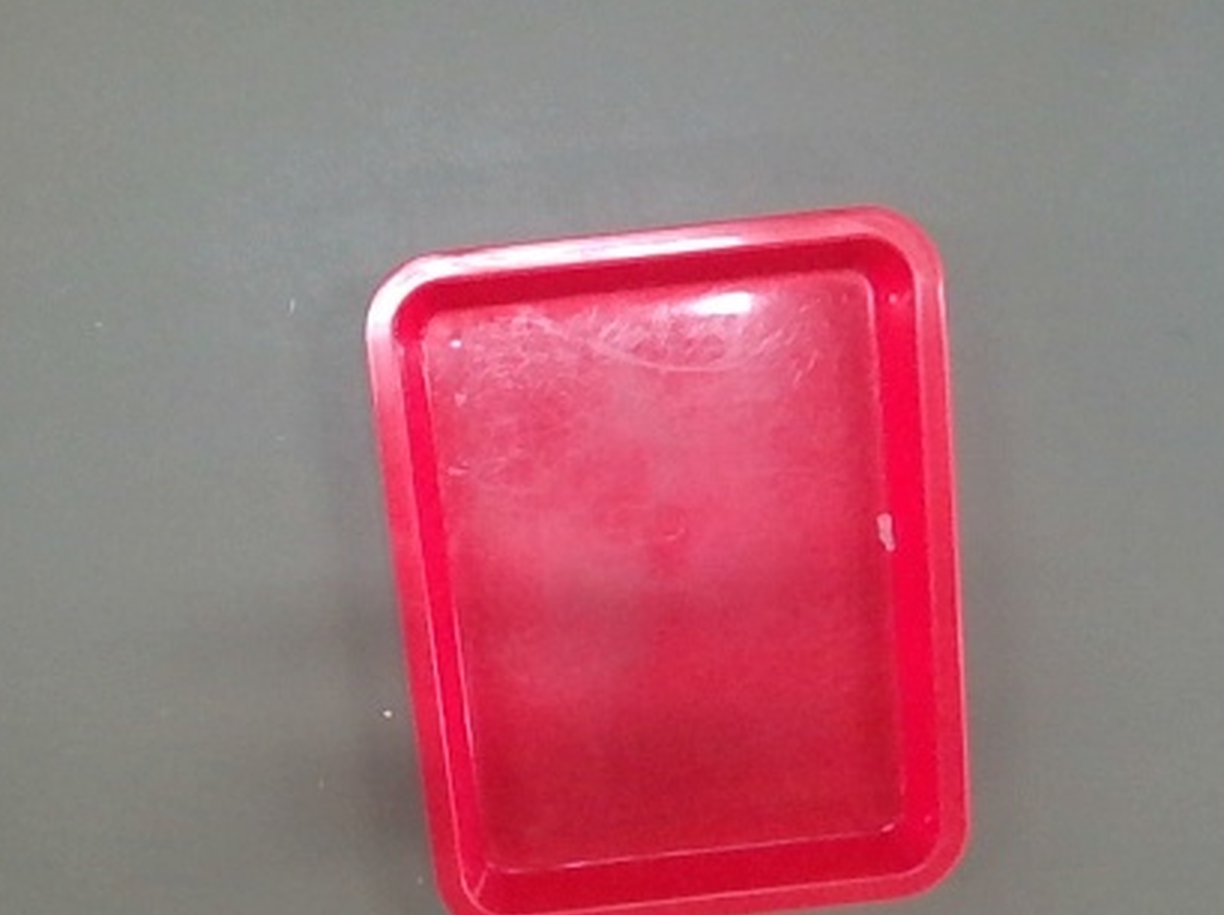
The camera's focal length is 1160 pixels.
- will need to grip the tray located at (668, 444), how wide is it
In meters, please. Round it.
= 0.26
